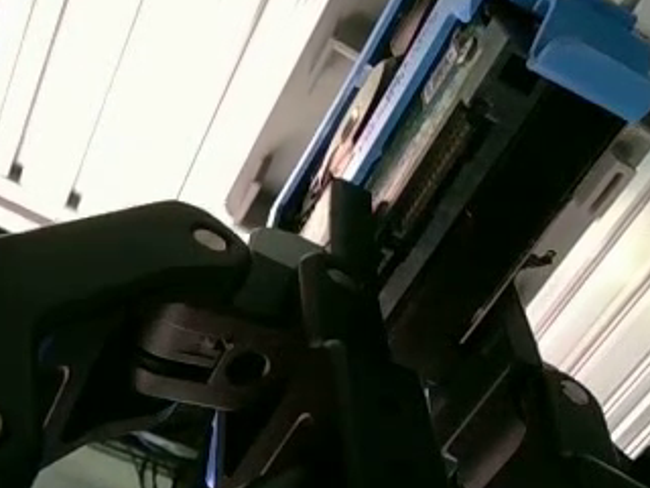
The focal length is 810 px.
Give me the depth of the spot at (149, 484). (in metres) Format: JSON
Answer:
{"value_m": 1.511}
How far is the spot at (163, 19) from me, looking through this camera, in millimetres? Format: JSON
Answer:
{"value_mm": 477}
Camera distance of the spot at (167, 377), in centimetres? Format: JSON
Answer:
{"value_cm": 10.7}
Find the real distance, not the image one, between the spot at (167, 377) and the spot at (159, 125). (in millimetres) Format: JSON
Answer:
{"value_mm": 416}
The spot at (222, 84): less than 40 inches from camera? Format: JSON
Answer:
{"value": true}
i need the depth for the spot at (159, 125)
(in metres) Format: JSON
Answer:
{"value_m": 0.506}
